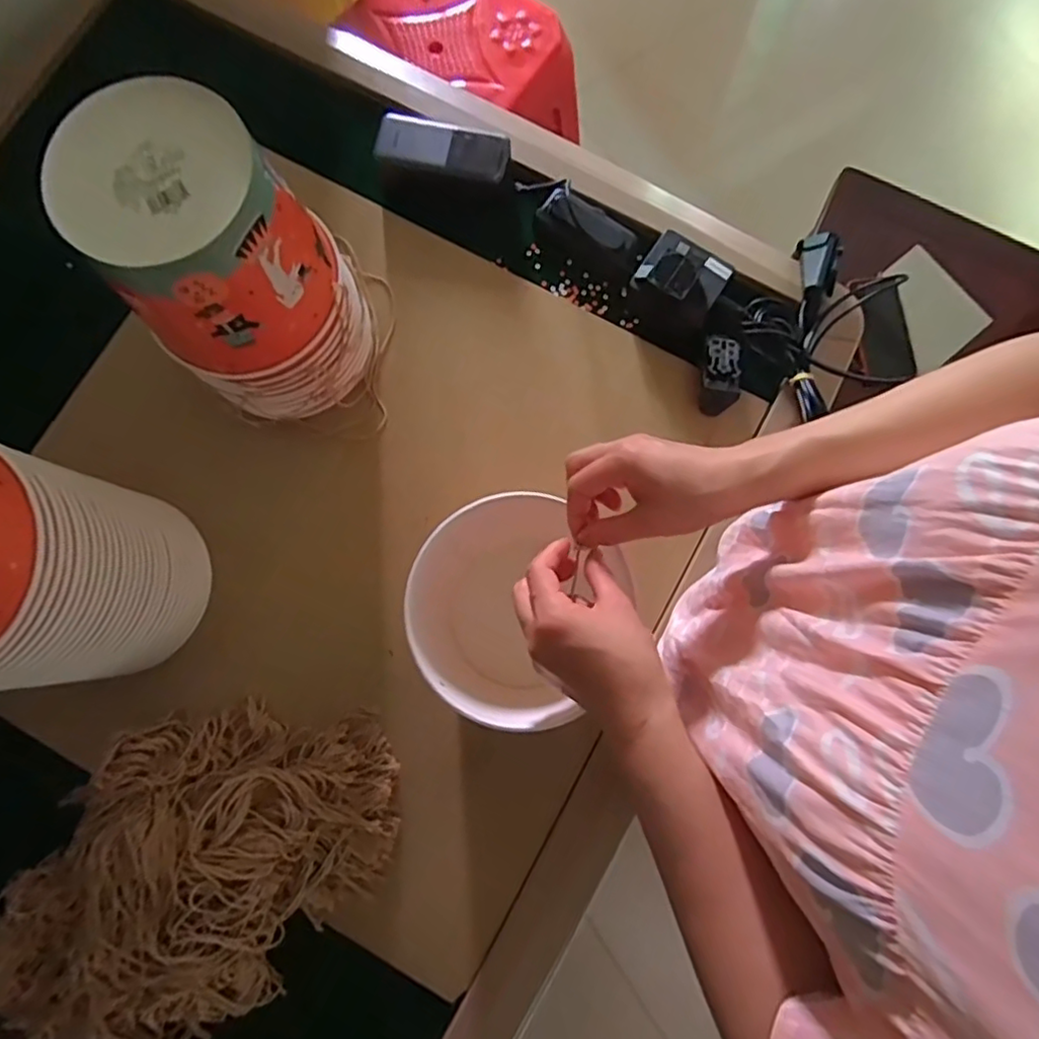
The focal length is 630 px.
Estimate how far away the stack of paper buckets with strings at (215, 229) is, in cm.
50.2
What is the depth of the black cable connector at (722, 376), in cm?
59.4
